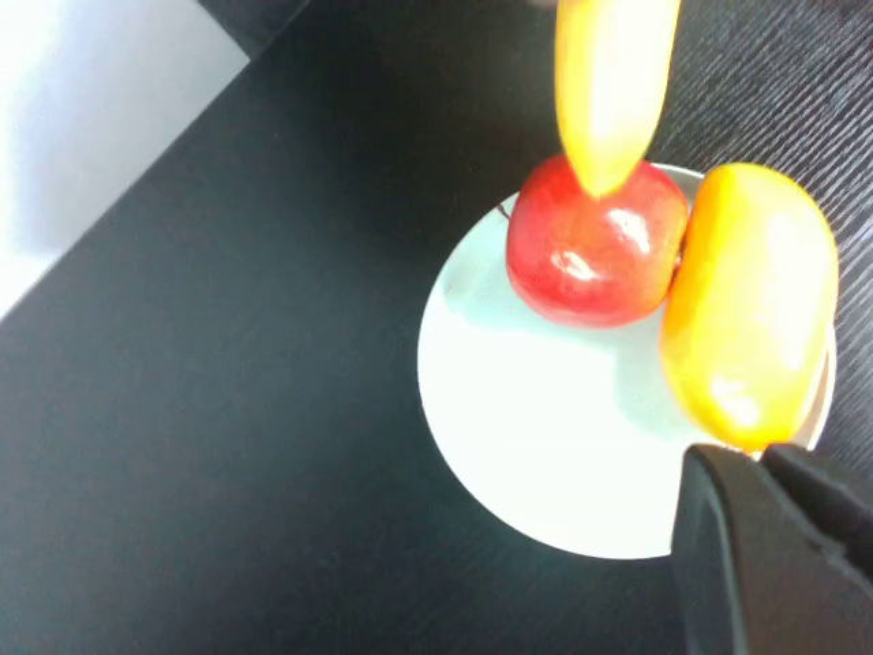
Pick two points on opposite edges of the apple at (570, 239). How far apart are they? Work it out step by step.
Actual span ~ 7.7 cm
Opposite edges: (507, 233), (680, 250)
Apparent span = sqrt((680 - 507)**2 + (250 - 233)**2) = 174 px
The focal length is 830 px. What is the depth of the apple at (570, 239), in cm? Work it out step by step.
Distance from the camera = focal length * actual span / apparent span = 830 * 7.7 / 174 = 36.7 cm
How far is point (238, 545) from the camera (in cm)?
44.8
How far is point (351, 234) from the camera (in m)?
0.478
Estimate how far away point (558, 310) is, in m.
0.381
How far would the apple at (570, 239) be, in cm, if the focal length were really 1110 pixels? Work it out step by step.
Distance from the camera = focal length * actual span / apparent span = 1110 * 7.7 / 174 = 49.1 cm
